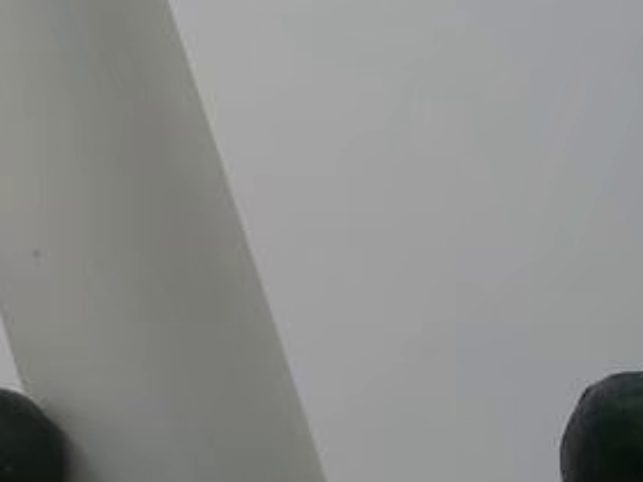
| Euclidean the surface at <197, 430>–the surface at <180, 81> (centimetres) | 3.9 |
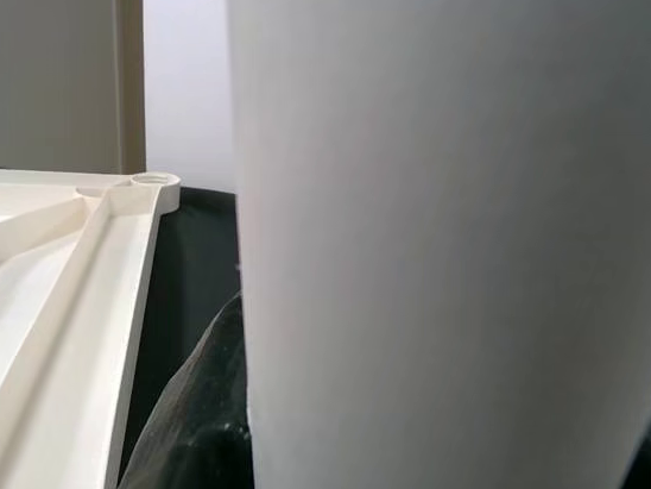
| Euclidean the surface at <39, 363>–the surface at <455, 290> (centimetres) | 26.1 |
